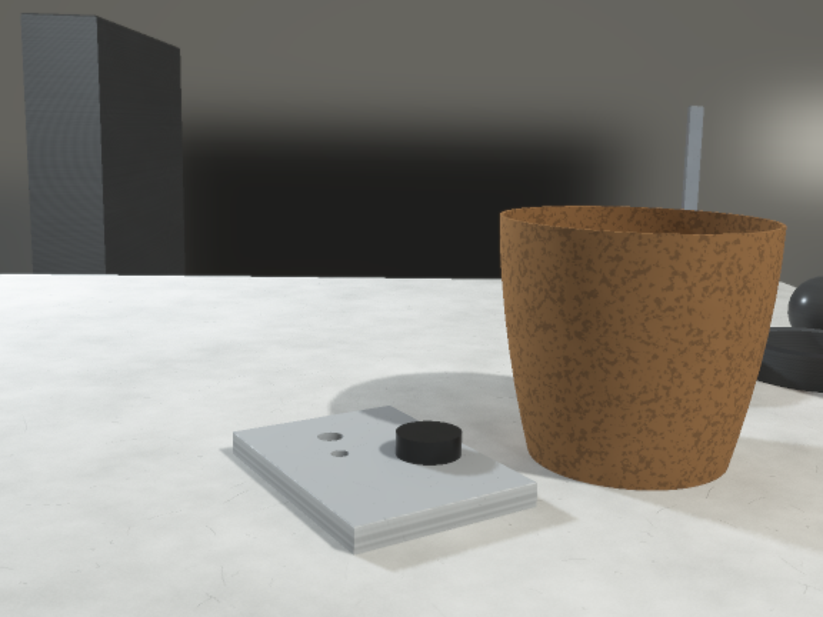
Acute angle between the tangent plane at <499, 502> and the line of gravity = 0°
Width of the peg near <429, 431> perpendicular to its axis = 33 mm
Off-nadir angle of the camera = 79°
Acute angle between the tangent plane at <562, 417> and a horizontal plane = 78°
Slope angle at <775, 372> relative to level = 90°
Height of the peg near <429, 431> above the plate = 11 mm
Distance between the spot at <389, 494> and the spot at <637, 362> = 128 mm
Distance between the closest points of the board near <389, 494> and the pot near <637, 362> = 31 mm
